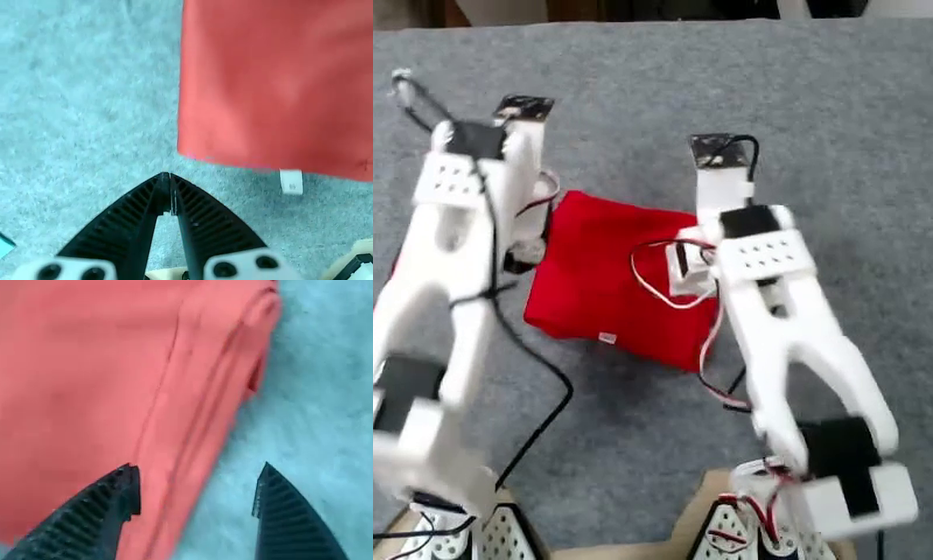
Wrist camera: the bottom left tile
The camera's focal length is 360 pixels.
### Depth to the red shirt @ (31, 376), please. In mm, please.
160 millimeters.

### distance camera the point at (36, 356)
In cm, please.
15.8 centimeters.

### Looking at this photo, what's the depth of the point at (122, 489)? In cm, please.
11.5 centimeters.

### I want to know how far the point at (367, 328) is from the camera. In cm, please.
15.1 centimeters.

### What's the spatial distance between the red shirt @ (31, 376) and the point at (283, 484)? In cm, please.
11.6 centimeters.

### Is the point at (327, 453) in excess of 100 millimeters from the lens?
Yes.

